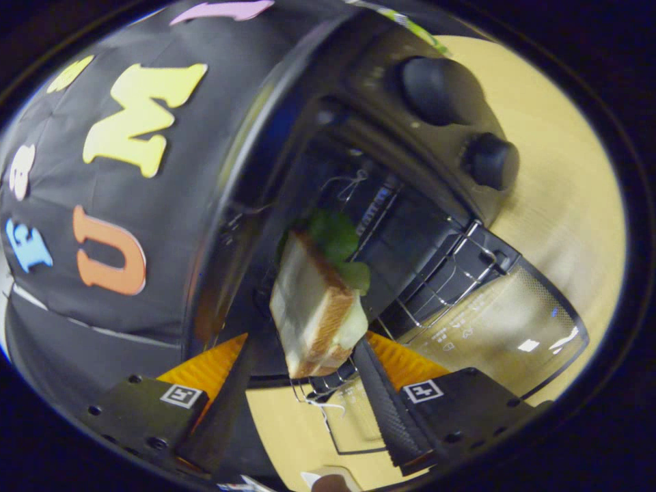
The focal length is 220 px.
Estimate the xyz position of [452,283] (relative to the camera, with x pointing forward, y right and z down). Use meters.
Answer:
(0.154, 0.101, 0.034)

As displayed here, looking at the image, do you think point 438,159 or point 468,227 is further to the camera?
point 468,227

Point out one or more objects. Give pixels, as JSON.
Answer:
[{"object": "oven", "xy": [296, 137]}, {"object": "sandwich", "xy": [315, 314]}, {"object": "wire rack", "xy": [439, 273]}]

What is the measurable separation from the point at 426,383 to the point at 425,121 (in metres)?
0.127

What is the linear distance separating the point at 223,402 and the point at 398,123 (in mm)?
150

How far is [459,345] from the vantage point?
5.51 inches

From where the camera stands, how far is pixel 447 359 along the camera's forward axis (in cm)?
14.0

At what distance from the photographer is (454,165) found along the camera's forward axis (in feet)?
0.298

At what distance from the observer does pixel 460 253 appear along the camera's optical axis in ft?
0.483

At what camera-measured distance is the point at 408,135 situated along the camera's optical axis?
0.075 meters

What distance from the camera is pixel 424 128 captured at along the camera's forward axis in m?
0.073

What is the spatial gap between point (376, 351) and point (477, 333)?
0.319 ft

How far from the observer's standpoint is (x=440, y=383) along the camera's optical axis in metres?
0.068

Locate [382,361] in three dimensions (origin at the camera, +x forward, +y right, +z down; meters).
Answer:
(0.099, 0.031, 0.070)

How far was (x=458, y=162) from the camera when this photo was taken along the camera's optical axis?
0.090m

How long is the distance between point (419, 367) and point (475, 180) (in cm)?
12.1
